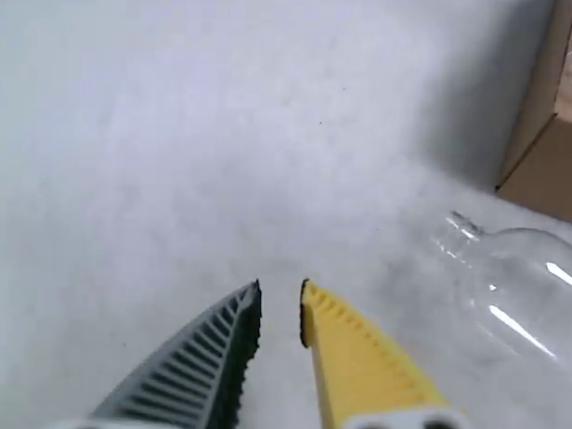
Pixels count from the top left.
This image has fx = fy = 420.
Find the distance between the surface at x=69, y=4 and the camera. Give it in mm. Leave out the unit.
252
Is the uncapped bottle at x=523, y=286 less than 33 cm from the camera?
yes
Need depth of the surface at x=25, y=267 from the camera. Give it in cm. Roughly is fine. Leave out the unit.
18
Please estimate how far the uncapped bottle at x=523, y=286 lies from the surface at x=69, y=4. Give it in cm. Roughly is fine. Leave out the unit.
29
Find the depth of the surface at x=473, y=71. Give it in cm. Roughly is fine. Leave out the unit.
21
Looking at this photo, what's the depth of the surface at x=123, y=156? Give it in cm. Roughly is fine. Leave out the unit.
20
